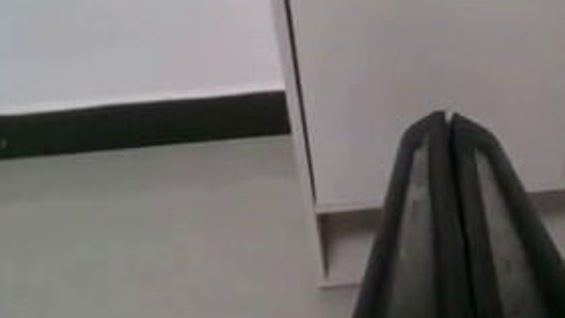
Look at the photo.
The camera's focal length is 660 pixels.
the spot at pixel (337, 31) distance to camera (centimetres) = 39.0
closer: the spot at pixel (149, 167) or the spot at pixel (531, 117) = spot at pixel (531, 117)
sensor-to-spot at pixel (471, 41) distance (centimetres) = 39.9
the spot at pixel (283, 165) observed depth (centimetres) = 68.6
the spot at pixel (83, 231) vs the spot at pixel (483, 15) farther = spot at pixel (83, 231)
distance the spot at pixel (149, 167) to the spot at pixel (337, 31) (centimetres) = 36.7
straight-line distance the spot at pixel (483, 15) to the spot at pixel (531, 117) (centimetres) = 10.2
